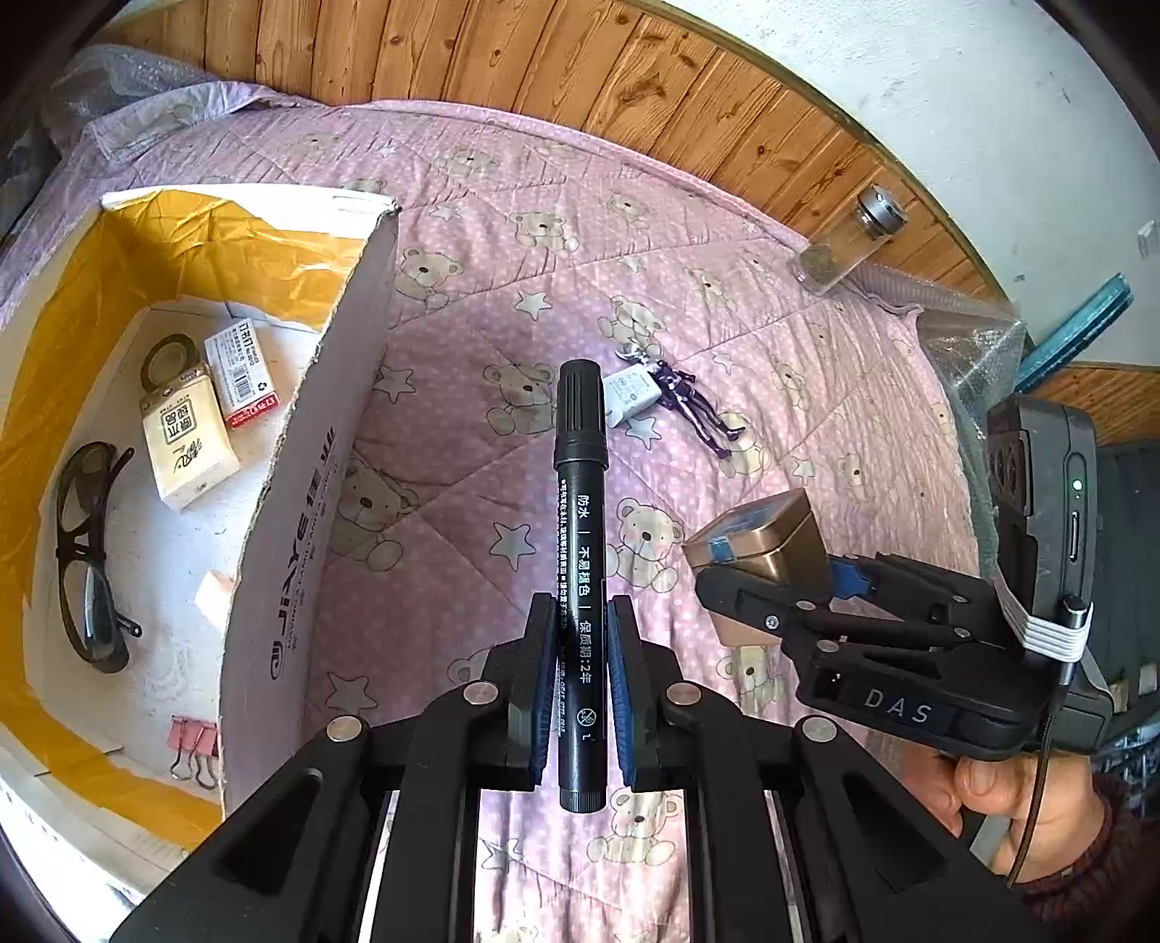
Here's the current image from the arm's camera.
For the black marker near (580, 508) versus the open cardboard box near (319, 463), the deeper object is the open cardboard box.
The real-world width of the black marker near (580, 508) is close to 1.3 centimeters.
